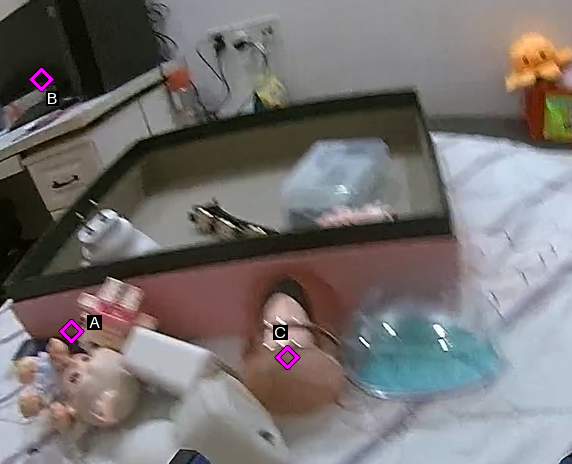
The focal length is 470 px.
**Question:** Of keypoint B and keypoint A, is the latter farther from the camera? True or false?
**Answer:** False.

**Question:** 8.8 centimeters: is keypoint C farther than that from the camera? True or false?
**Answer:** True.

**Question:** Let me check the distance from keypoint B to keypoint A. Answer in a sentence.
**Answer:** It comes to 167.1 centimeters.

